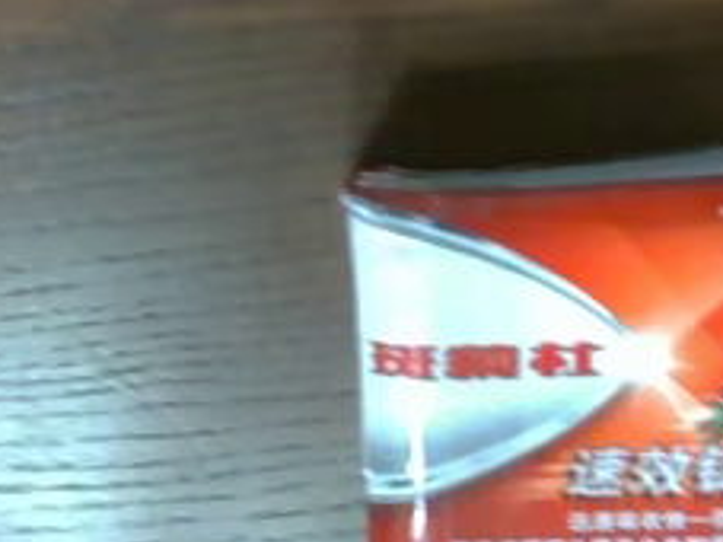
The estimated depth of point [412, 428] from the camera is 17 centimeters.
The image puts point [581, 27] at a depth of 18 centimeters.
Along the camera's viewing axis, point [402, 451] is 17 centimeters out.
Out of point [431, 393] and point [221, 345], the one further from the camera is point [221, 345].
Point [211, 530] appears at a camera distance of 21 centimeters.
Measured point to point, point [581, 27] and point [412, 428] are 8 centimeters apart.
Point [402, 451] and point [211, 530] sit about 6 centimeters from each other.
